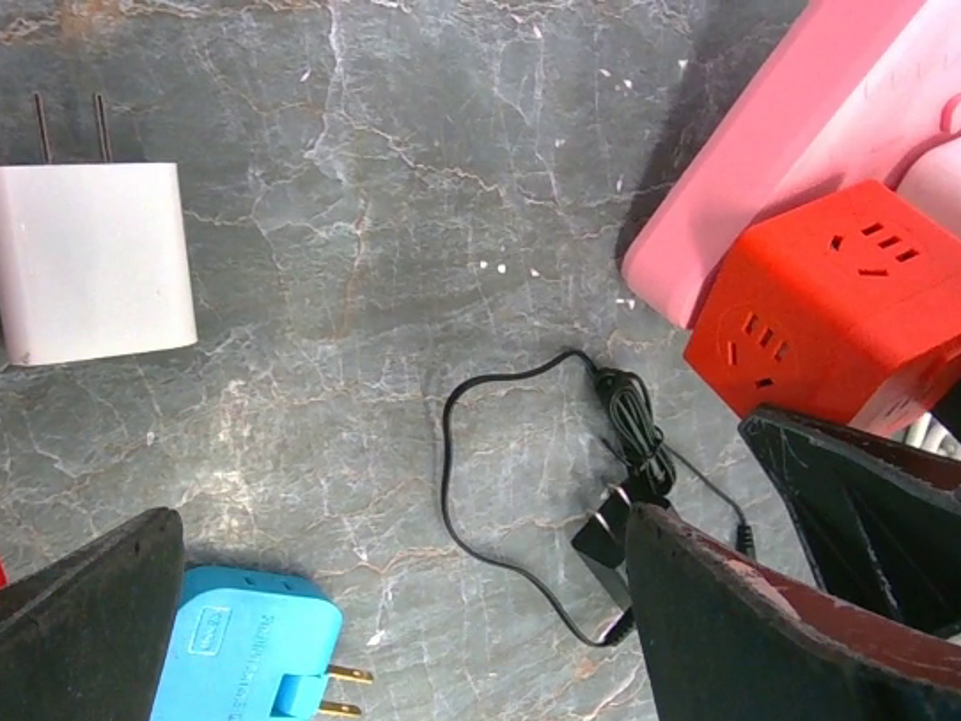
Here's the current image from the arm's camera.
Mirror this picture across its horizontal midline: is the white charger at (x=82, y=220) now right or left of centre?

Left.

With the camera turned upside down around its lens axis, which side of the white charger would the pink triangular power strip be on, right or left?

Left.

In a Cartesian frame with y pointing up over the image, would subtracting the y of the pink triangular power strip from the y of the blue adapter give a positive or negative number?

Negative.

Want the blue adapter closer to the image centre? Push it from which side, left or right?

Left.

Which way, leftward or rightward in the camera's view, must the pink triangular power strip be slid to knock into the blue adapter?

Leftward.

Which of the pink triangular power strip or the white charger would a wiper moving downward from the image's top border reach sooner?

The pink triangular power strip.

